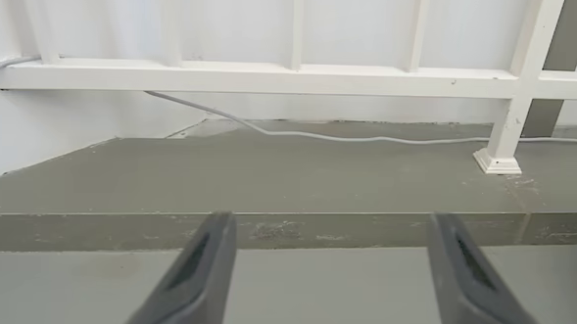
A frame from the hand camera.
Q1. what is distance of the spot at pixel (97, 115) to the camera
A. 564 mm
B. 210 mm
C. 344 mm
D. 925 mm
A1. D

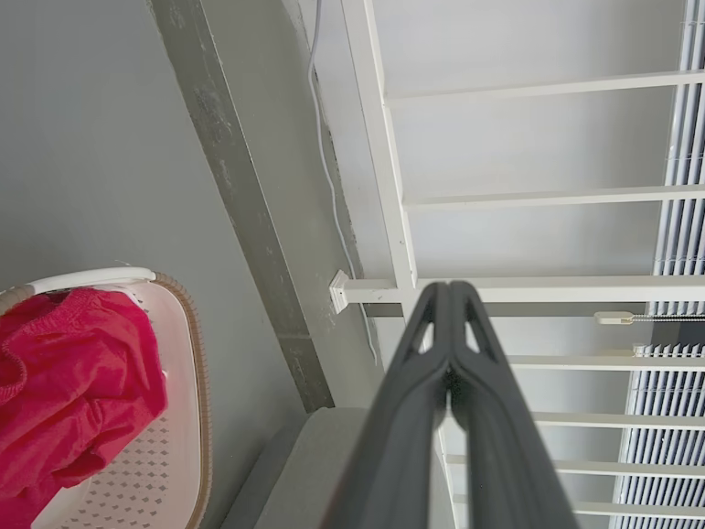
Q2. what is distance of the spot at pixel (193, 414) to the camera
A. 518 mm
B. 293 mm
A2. A

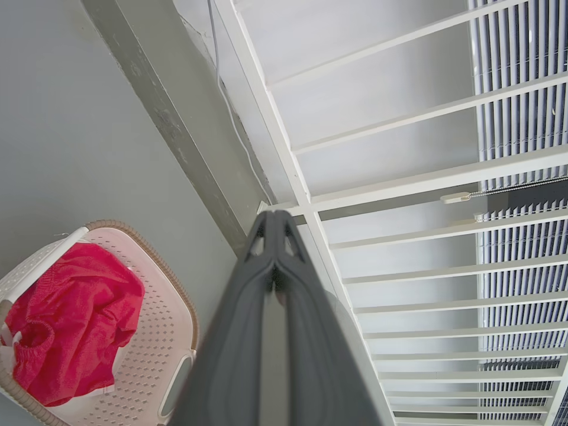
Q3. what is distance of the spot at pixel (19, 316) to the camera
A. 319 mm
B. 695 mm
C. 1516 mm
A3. A

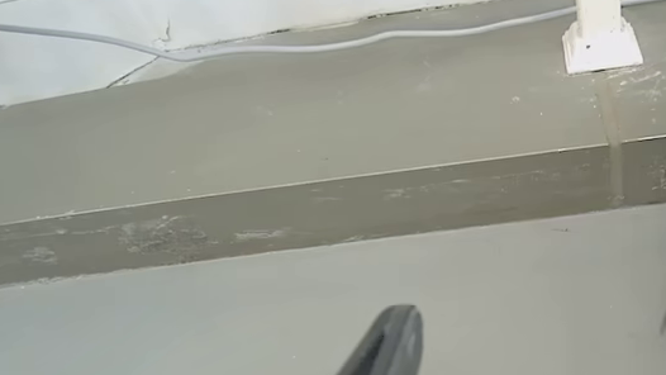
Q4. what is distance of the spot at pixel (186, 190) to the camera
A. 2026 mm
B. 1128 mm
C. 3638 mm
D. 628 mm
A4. D

